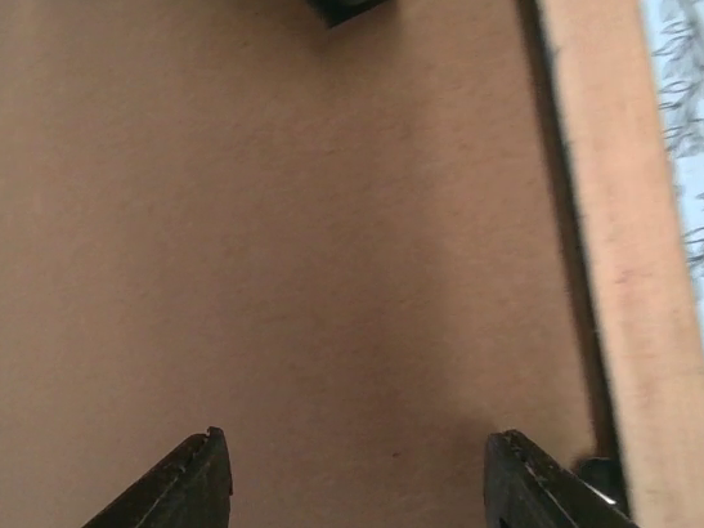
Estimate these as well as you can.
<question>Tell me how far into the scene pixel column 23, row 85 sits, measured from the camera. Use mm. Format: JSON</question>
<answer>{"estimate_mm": 148}</answer>
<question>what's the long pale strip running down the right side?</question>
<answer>It's a strip of wood.</answer>
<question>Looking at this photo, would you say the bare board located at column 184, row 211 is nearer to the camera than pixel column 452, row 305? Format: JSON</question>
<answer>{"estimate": false}</answer>
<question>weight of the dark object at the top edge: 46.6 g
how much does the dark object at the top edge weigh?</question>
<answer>It weighs 46.6 g.</answer>
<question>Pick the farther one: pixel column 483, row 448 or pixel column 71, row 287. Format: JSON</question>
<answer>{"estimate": "pixel column 71, row 287"}</answer>
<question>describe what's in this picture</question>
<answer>A plain brown surface with a light wooden edging on the right, patterned material beyond it, two black gripper fingers at the bottom, and a dark object partly visible at the top.</answer>
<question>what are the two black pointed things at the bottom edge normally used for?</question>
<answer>They're used for gripping and picking up objects.</answer>
